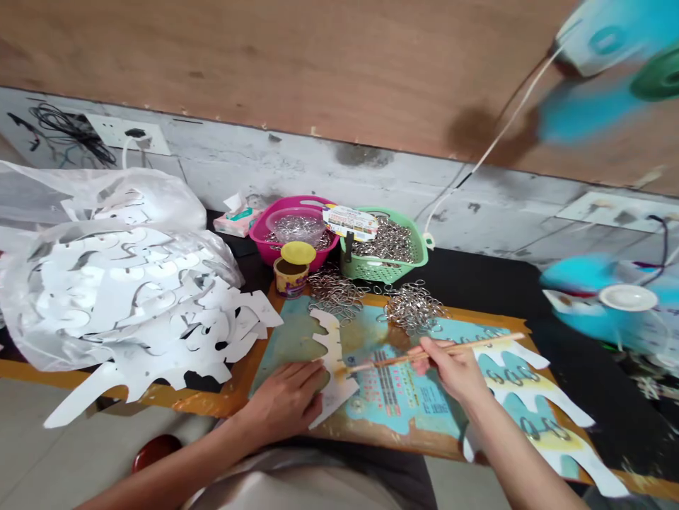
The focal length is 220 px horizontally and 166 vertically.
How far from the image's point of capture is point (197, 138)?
50.1cm

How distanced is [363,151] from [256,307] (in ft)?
1.623

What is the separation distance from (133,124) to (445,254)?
1.392 m

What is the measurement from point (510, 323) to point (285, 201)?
679 millimetres

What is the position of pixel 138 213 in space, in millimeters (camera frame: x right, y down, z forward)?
(-412, -112, 420)

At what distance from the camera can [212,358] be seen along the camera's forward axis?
351 mm

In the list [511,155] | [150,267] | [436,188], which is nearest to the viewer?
[150,267]

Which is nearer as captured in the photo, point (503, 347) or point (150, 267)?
point (150, 267)

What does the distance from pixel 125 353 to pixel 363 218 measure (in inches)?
22.50

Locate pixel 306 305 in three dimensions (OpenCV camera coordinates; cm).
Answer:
(-7.3, 14.3, 46.9)

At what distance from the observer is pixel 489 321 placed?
53.4 centimetres

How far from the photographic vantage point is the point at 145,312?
0.293m

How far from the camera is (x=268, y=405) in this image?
282mm

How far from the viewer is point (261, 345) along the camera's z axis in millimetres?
383

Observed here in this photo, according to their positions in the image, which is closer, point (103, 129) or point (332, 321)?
point (332, 321)

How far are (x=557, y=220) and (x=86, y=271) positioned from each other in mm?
964

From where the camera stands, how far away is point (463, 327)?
506mm

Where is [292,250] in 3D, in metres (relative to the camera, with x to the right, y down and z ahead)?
(-0.091, -0.011, 0.411)

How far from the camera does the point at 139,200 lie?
44.5 cm

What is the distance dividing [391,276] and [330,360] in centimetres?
26.5

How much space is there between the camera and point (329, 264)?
0.573 meters

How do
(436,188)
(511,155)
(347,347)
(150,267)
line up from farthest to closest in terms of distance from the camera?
(436,188) → (511,155) → (347,347) → (150,267)
